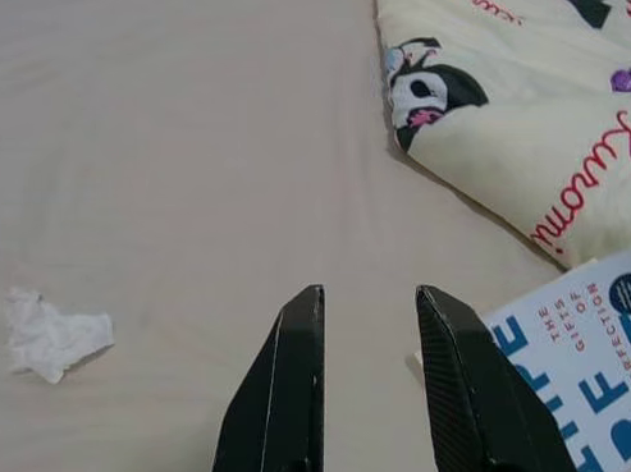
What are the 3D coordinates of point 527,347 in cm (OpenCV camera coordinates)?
(16.5, 8.6, 39.9)

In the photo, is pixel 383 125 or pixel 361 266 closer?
pixel 361 266

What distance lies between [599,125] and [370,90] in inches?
10.29

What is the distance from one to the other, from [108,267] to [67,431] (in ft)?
0.444

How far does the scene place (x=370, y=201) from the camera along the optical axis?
52.3 centimetres

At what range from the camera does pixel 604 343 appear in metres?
0.412

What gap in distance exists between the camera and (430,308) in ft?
0.336

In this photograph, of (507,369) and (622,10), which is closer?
(507,369)

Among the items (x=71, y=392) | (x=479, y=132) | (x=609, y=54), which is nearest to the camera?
(x=71, y=392)

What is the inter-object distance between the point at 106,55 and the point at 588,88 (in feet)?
1.858

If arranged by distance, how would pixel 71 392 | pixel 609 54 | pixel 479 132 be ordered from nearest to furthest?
1. pixel 71 392
2. pixel 479 132
3. pixel 609 54

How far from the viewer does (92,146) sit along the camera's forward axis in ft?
1.742

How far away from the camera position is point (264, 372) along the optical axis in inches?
3.17

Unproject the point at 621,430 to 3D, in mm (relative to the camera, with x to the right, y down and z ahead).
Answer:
(235, 149, 393)

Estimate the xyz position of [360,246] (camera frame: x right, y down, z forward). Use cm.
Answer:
(4.2, 1.0, 49.1)

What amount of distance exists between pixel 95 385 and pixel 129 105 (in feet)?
1.023

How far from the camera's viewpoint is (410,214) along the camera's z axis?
1.698 feet

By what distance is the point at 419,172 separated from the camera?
0.551 metres

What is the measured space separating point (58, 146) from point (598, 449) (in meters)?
0.549

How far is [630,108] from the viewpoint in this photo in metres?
0.475

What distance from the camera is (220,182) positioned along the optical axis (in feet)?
1.709

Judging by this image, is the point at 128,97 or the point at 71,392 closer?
the point at 71,392

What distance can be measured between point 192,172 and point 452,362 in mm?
472
